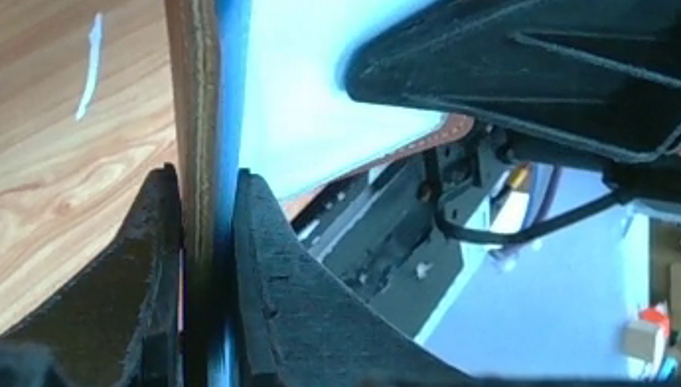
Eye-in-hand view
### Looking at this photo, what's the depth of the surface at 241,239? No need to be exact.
0.11 m or so.

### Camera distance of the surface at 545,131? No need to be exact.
It's about 0.21 m away.

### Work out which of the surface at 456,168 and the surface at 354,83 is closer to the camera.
The surface at 354,83 is the nearer one.

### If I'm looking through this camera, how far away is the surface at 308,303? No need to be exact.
It's 0.09 m away.

